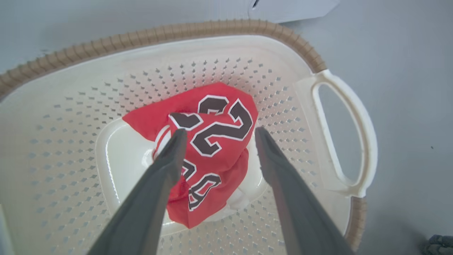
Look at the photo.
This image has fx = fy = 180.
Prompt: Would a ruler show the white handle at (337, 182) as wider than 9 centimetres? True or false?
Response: false

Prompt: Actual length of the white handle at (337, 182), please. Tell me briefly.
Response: Maybe 11.5 centimetres.

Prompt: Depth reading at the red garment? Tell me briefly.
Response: Roughly 19.5 centimetres.

